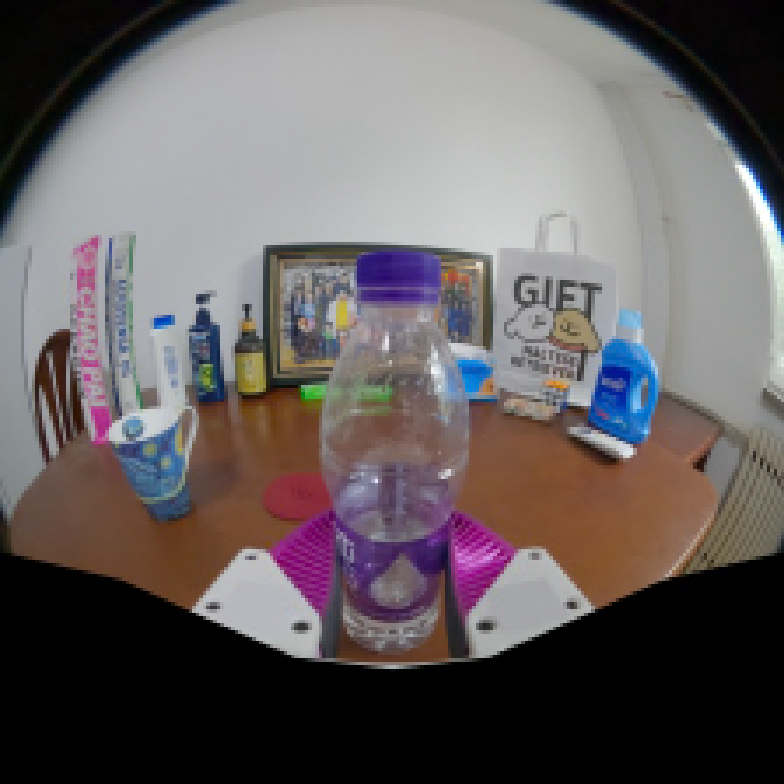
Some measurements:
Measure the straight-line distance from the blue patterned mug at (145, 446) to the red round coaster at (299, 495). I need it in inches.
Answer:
7.1 in
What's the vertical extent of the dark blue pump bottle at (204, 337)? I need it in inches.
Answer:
9.0 in
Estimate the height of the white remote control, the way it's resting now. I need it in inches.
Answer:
0.9 in
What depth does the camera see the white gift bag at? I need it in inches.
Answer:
23.5 in
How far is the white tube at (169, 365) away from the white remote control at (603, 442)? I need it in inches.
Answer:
32.4 in
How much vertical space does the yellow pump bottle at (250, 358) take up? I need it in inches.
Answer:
5.9 in
